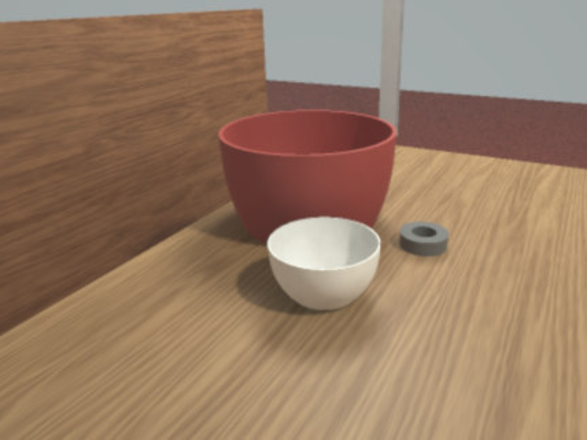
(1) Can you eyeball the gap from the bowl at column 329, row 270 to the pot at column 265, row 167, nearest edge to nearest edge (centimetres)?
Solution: 2.0
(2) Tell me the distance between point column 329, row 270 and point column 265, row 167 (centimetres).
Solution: 16.8
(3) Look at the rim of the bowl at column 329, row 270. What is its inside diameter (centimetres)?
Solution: 11.5
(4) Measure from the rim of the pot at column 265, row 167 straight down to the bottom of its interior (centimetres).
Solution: 12.5
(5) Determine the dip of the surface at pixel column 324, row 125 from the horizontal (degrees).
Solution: 88
